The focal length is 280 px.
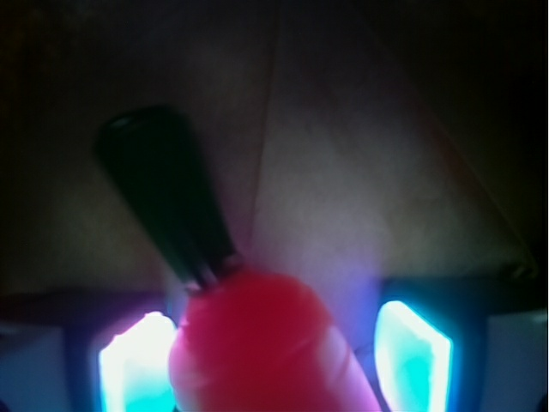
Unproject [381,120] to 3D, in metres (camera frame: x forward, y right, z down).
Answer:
(0.091, 0.039, -0.029)

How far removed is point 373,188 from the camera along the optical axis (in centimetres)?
9.2

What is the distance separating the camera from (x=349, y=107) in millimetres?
91

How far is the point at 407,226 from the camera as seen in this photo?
93 mm

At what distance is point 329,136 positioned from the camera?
0.300 ft

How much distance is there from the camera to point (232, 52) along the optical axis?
0.090 meters

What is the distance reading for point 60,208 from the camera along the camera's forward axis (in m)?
0.095

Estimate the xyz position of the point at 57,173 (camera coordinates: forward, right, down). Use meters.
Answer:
(0.095, -0.072, -0.013)

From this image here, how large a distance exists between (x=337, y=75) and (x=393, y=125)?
0.97 inches

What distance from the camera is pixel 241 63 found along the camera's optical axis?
0.295ft

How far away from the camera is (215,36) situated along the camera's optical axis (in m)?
0.089

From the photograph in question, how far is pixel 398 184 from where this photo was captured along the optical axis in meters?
0.092

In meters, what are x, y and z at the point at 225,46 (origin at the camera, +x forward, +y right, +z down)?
(0.089, -0.012, -0.053)
